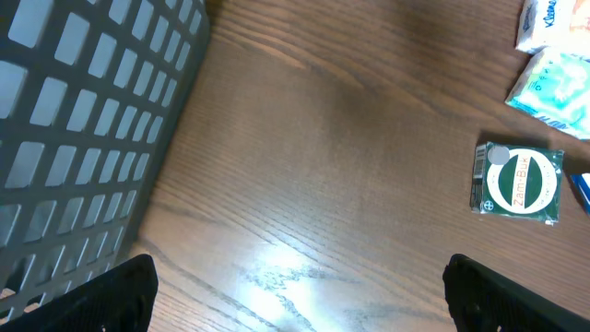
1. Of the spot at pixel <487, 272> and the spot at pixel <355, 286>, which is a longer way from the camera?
spot at pixel <355, 286>
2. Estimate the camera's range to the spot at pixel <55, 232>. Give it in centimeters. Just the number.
19.3
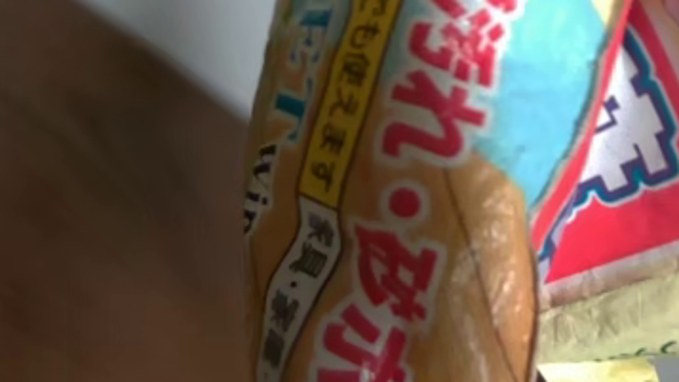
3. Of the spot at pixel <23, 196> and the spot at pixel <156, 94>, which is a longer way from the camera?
spot at pixel <156, 94>
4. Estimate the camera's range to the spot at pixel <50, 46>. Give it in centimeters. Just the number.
53.5
